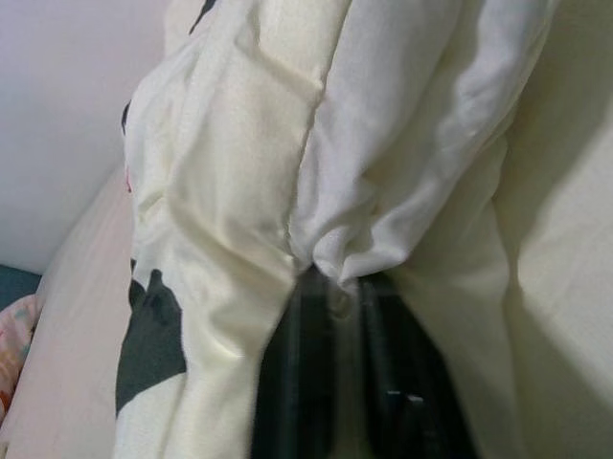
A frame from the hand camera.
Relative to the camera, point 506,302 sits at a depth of 10.7 centimeters.
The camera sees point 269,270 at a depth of 10.7 centimeters.
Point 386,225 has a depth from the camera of 9.3 centimeters.
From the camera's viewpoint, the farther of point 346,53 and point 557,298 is point 557,298.
